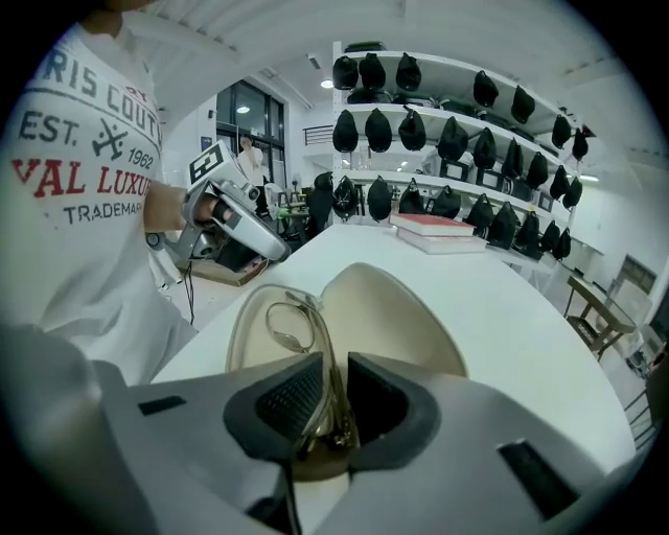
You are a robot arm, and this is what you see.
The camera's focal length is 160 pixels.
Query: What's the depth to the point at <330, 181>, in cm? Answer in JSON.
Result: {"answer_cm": 140.5}
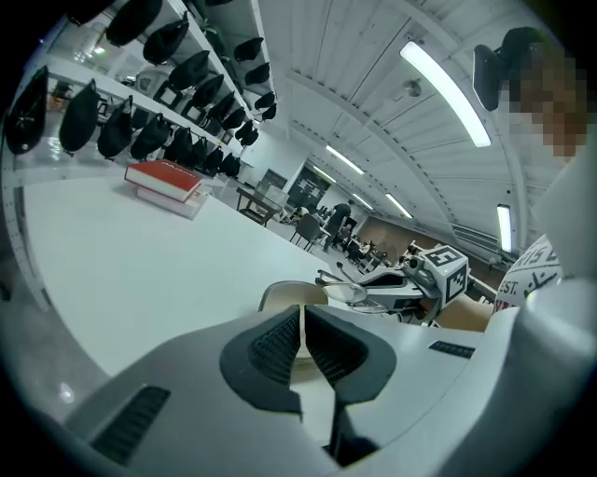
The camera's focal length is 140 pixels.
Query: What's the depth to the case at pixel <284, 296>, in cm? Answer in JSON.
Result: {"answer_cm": 23.2}
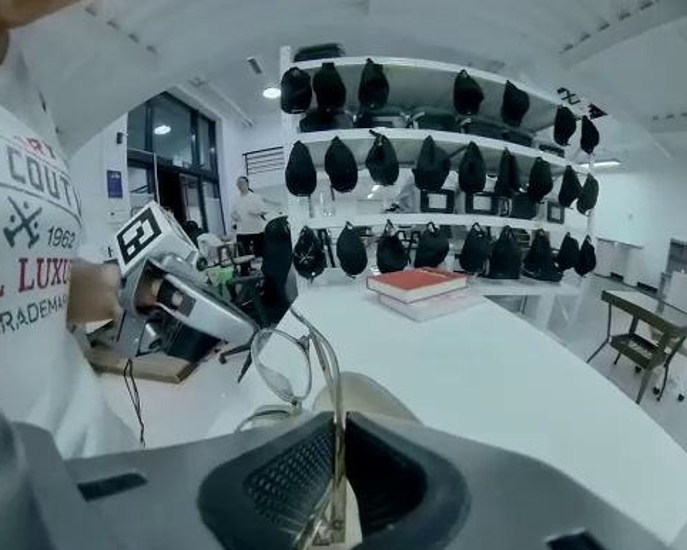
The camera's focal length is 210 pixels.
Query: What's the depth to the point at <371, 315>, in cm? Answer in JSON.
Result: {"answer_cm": 52.1}
